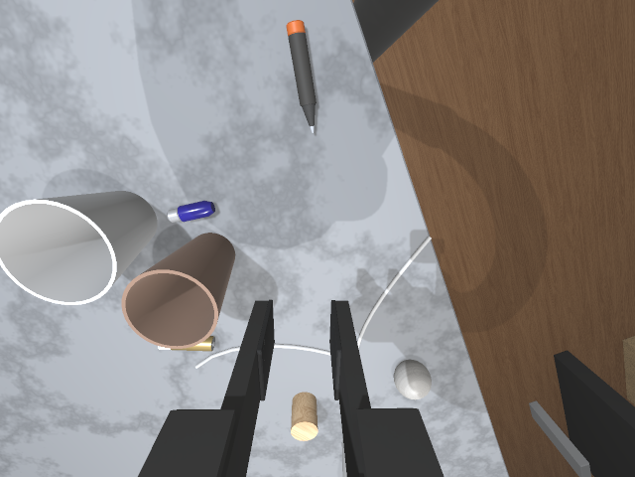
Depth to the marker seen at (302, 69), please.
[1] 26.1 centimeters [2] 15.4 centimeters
1
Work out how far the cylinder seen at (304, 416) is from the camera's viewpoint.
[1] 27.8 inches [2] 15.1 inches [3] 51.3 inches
2
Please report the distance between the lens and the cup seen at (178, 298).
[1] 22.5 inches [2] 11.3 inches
2
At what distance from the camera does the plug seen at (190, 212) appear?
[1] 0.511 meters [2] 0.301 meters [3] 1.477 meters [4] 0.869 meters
2
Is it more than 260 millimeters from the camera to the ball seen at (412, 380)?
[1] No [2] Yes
2
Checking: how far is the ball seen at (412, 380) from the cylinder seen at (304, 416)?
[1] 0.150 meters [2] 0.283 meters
1
